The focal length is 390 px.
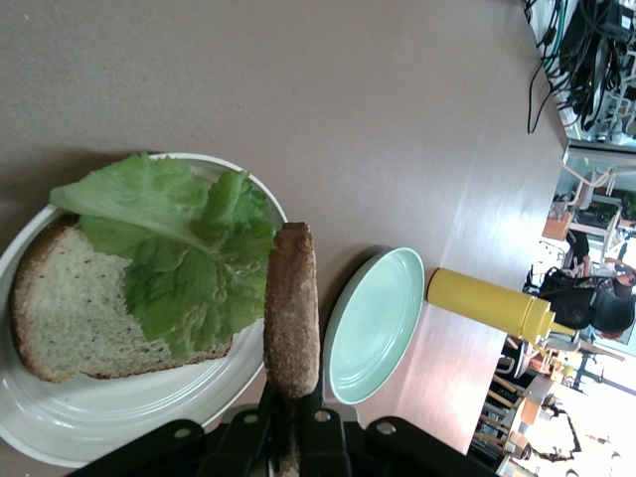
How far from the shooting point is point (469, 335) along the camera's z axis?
922 millimetres

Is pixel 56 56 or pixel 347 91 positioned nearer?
pixel 56 56

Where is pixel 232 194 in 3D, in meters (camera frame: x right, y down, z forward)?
(-0.048, -0.026, 0.205)

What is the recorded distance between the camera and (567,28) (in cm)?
83.7

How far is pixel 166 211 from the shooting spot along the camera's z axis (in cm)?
19.5

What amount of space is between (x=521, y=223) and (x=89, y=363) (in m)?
1.05

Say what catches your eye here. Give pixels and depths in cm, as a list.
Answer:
- lettuce leaf (179, 254): 20.3 cm

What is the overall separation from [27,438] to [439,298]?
544 millimetres

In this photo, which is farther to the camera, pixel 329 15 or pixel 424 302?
pixel 424 302

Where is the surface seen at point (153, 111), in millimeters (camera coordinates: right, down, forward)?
(-98, -77, 224)

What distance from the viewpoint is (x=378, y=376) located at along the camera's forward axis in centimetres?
53.5

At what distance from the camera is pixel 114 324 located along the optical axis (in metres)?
0.23

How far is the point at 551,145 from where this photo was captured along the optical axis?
104.8cm

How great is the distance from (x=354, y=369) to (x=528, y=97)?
648 mm

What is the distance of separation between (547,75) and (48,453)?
3.319 ft

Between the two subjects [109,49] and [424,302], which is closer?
[109,49]

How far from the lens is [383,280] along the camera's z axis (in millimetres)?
494

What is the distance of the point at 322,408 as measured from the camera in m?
0.12
